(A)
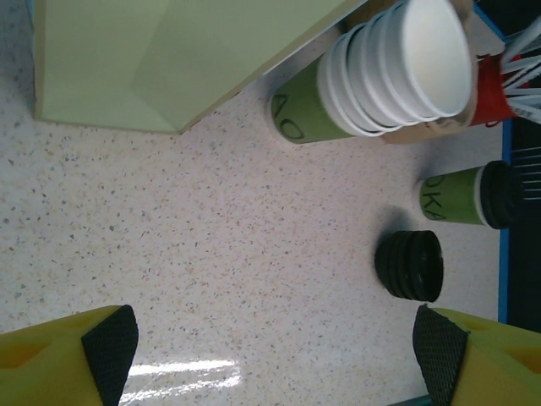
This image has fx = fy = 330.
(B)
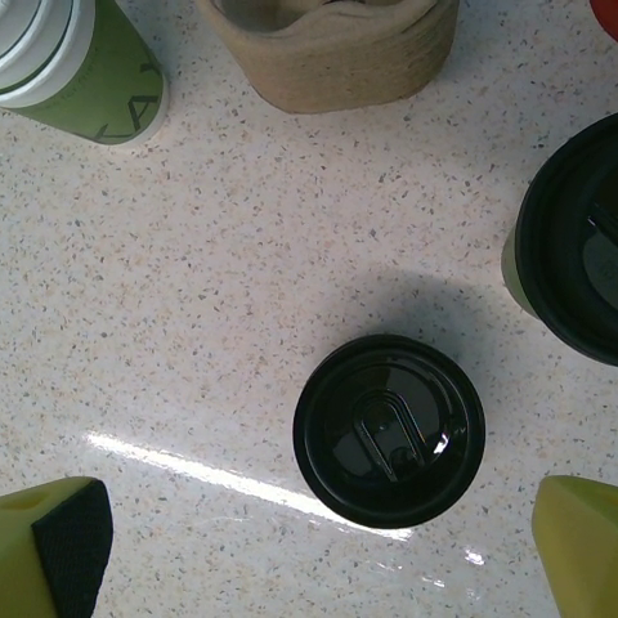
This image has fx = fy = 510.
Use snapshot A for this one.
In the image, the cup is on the right.
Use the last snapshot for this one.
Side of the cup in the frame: left.
